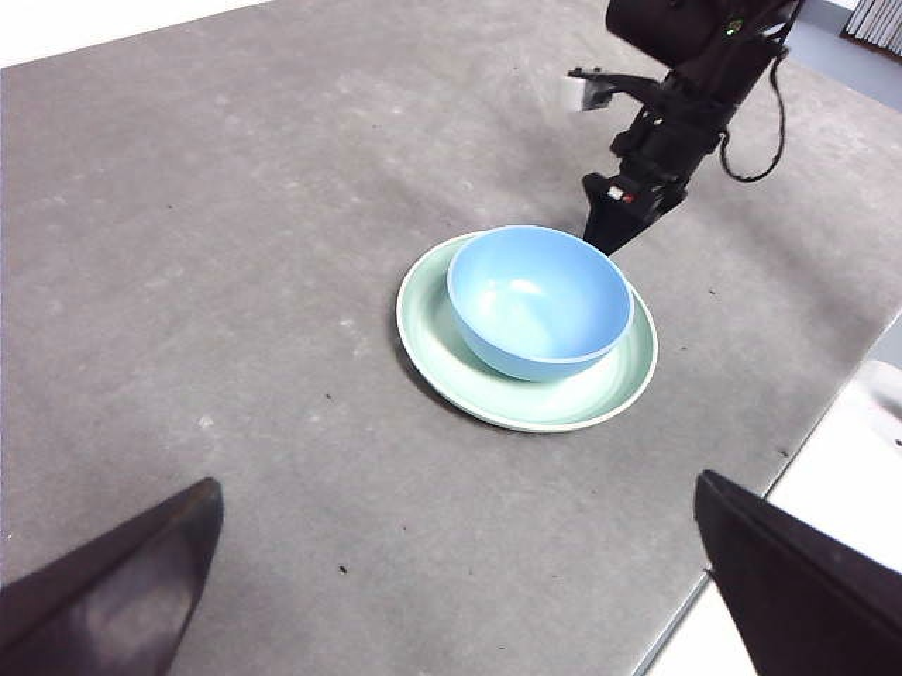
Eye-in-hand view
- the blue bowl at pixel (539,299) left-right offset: 6.3 centimetres to the right.
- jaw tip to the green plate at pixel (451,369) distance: 34.5 centimetres.
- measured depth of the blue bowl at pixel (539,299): 52.5 centimetres.
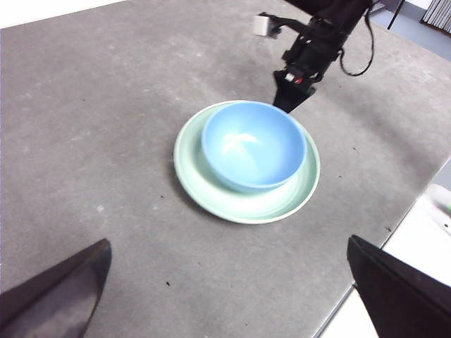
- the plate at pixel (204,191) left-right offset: 3.7 centimetres to the left.
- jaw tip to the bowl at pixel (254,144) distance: 41.0 centimetres.
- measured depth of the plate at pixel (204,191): 44.0 centimetres.
